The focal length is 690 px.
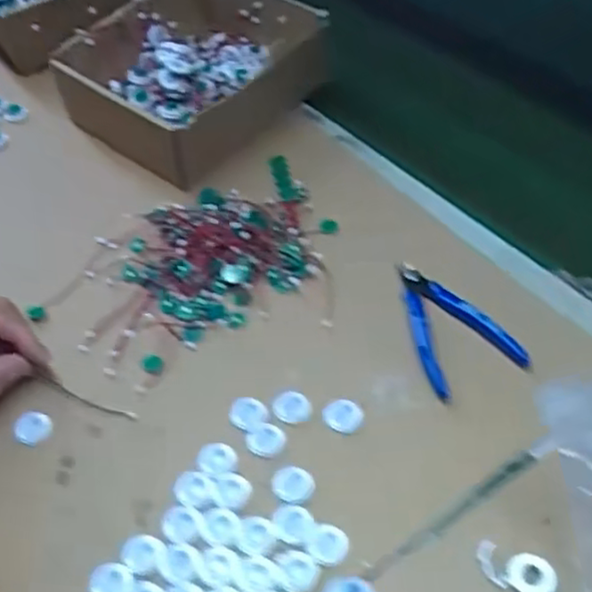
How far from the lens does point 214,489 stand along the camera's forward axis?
1.424ft

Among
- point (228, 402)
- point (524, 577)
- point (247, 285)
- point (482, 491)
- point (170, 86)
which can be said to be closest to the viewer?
point (524, 577)

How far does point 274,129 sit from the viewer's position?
0.642 metres

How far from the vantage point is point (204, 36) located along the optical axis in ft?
2.345

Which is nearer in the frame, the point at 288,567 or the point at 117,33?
the point at 288,567

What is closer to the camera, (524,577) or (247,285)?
(524,577)

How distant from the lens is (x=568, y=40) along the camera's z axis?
0.811 metres

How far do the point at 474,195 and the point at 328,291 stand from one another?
1.062 ft

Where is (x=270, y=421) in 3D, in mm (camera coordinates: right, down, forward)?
(-17, 84, 460)

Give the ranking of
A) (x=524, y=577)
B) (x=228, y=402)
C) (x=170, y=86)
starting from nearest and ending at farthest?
(x=524, y=577) → (x=228, y=402) → (x=170, y=86)

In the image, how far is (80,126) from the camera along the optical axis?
2.183 ft

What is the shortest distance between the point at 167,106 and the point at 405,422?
1.241 ft

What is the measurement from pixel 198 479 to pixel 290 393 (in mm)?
85

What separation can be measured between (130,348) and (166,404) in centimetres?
5.6

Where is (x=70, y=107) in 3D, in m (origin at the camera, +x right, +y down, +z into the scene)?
(-0.215, -0.180, 0.651)

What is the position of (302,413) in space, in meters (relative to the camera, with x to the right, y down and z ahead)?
(0.004, 0.079, 0.465)

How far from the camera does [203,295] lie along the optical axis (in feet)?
1.742

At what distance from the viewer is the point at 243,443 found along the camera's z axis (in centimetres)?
45.2

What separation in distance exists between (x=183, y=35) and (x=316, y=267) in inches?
12.48

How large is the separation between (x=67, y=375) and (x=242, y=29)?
417 mm

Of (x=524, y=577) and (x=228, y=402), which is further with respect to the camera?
(x=228, y=402)

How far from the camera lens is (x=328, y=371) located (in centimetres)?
48.5

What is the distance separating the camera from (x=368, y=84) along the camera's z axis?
0.697 meters
